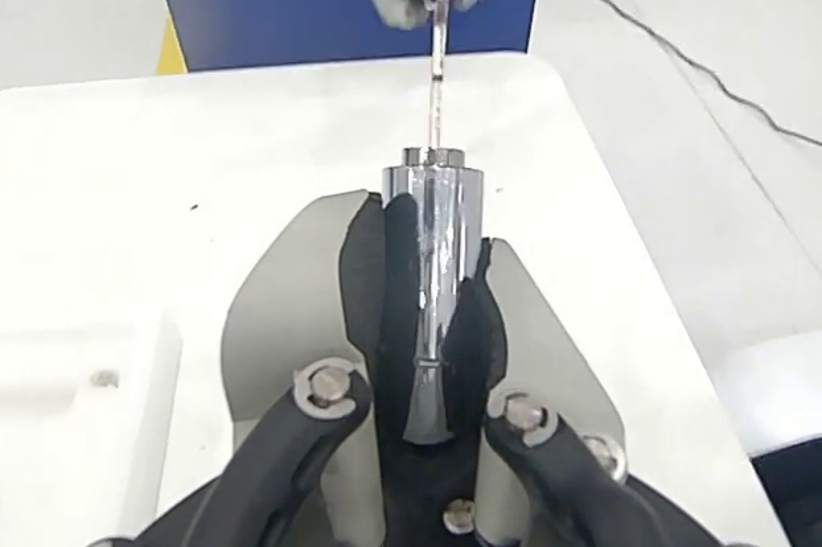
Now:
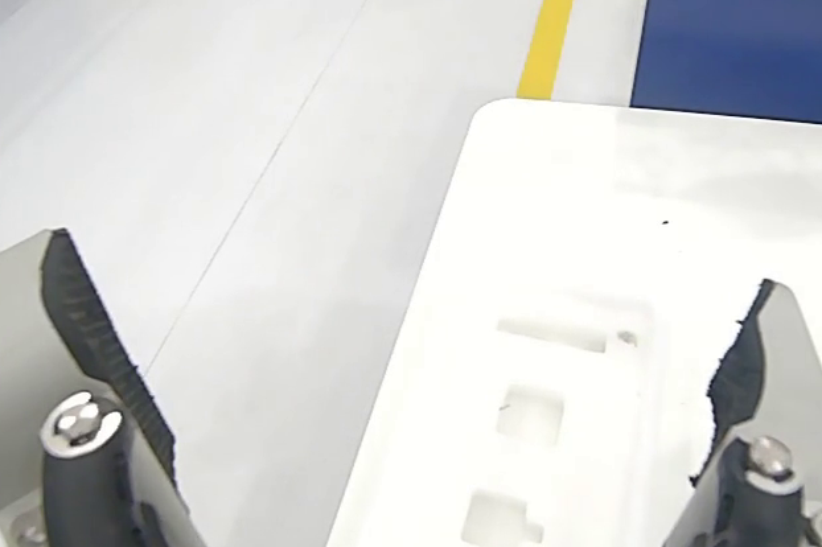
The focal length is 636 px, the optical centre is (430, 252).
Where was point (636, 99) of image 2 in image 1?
[187, 66]
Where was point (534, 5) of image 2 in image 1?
[163, 1]
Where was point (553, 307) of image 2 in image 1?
[0, 361]
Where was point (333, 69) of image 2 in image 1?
out of view
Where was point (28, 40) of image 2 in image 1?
out of view
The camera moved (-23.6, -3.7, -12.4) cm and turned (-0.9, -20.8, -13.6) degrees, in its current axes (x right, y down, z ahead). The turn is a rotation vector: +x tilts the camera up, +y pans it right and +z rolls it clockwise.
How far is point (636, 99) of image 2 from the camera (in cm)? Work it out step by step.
Match in image 1: (187, 66)
Lens distortion: small
Without the rotation = (187, 66) rotated by (0.9, 20.8, 13.6) degrees = (474, 43)
Shift in x = 474 - 636 = -162 px
Pixels from centre = 474 - 430 = 44 px
Depth = (focal length × move right - pixels from centre × move ahead) / shift = (636 × (-23.6) - 44 × (-12.4)) / (-162) = (-15009.6 - (-545.6)) / (-162) = -14464 / (-162) = 89.3 cm
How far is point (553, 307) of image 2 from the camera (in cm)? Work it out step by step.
Match in image 1: (0, 361)
Lens distortion: too large to triangulate
Depth by eye ≈ 58.5 cm
